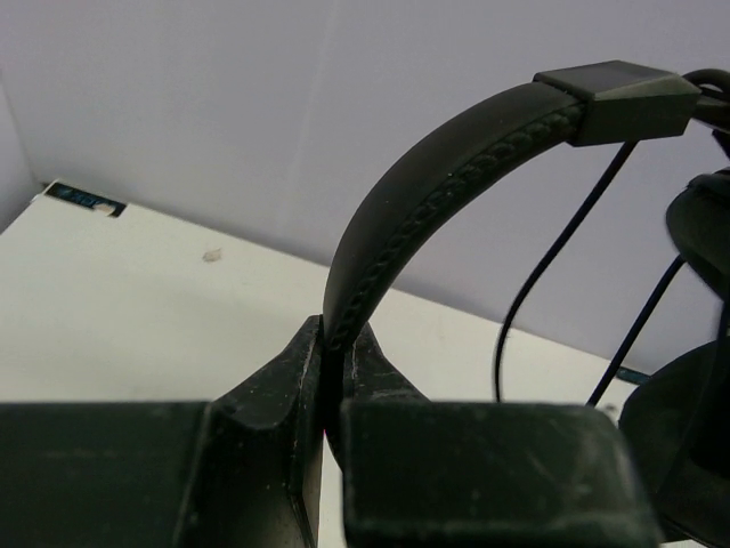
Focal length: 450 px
1. How far is the spot at pixel <207, 281> from me, looking through this camera?
~63.7 cm
2. How far is the spot at pixel <343, 296> from me, looking through this camera?
~10.7 cm
3. How far is the spot at pixel <487, 230> from me, looking through this camera?
~63.4 cm
4. How far is the spot at pixel <330, 113> from me, looking through this camera?
~53.9 cm
5. How far is the spot at pixel <24, 512> from me, looking through this camera?
~3.0 cm
6. How far is the spot at pixel <330, 127> from me, looking through this camera?
~55.2 cm
